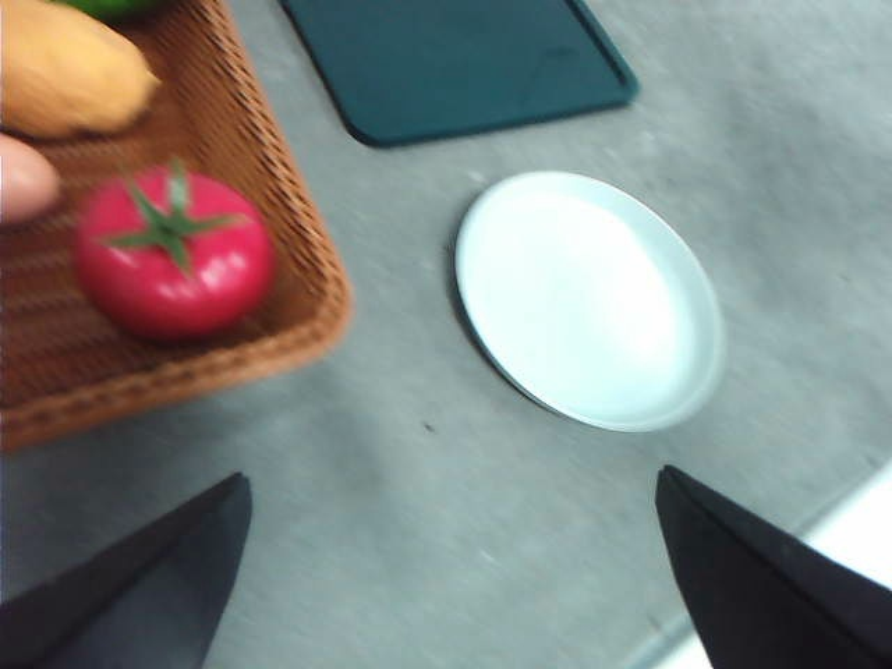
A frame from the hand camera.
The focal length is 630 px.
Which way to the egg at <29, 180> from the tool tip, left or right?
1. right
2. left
2.
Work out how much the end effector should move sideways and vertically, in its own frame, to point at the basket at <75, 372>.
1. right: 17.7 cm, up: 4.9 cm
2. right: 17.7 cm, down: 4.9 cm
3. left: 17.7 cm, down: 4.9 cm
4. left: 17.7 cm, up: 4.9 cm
3.
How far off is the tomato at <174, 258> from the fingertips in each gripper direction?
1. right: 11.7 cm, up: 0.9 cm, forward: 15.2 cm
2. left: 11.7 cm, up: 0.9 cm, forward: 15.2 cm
2.
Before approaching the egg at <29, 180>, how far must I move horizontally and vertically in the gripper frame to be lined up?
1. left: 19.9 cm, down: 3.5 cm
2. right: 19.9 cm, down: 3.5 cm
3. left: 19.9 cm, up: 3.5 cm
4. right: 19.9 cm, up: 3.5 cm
3.
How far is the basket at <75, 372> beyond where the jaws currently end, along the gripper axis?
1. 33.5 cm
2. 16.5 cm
2.
